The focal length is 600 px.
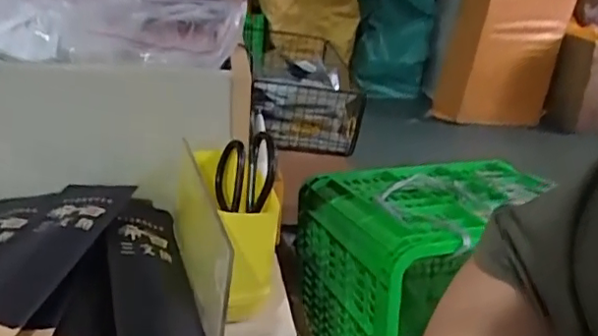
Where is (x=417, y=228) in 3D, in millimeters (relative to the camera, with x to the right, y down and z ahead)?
(146, 74, 738)

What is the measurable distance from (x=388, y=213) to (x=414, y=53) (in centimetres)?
214.1

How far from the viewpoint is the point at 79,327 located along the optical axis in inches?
17.89

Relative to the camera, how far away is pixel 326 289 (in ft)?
2.95

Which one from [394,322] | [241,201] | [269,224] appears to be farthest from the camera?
[394,322]

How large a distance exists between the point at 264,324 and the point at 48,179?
26.0 cm

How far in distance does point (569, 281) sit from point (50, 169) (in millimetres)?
480

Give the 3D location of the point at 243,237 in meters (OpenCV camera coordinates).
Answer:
(-0.047, 0.059, 0.507)

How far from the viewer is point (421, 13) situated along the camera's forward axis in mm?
2744

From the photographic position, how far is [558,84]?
2.54 m

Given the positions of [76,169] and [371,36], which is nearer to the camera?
[76,169]

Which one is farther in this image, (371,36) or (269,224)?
(371,36)

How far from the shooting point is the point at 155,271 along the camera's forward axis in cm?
53.2

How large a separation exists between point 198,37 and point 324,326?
0.49m

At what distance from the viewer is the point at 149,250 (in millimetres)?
544

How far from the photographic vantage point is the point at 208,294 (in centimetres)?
50.4

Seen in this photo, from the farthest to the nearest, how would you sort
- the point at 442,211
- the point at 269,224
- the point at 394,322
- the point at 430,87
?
1. the point at 430,87
2. the point at 442,211
3. the point at 394,322
4. the point at 269,224

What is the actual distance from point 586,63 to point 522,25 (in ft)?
1.08

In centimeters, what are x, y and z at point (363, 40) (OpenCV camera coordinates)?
(25.8, -51.0, 240.2)

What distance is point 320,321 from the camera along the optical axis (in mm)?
950

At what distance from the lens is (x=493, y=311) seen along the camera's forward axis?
333mm

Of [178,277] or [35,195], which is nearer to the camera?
[178,277]

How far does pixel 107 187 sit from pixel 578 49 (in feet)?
7.97
